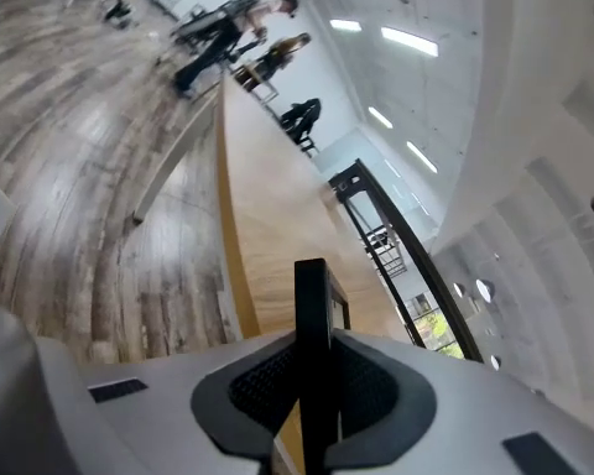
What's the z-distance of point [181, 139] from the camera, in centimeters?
about 61.5 cm
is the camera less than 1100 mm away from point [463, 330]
yes
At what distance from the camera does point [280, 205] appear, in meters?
about 0.345 m
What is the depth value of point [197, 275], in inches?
about 39.4 in
